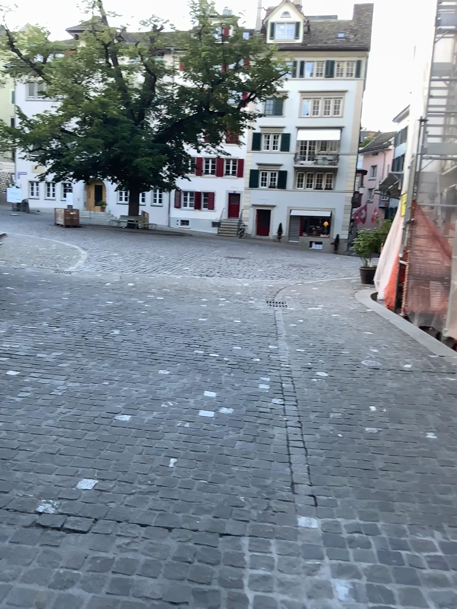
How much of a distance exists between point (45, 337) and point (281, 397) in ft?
8.11

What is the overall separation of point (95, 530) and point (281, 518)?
829 mm

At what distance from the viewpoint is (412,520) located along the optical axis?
2348 millimetres

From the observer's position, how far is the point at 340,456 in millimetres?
2986

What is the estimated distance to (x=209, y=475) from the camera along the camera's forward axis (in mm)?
2658

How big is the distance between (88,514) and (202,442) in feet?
3.13

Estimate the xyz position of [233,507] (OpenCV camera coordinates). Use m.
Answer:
(0.03, 0.99, 2.39)

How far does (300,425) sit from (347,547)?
1.29m

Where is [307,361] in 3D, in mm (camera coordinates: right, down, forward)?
(778, 625, 4945)

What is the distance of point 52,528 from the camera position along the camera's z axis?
212 centimetres

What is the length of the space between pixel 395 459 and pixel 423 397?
1250 millimetres

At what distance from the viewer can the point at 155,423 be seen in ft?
10.7

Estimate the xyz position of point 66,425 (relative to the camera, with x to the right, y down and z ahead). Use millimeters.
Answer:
(-993, 790, 3117)

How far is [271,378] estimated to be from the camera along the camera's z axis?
4.39 metres

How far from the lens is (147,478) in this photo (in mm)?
2572

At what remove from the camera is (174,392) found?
3867mm

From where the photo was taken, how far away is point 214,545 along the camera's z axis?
2.10m
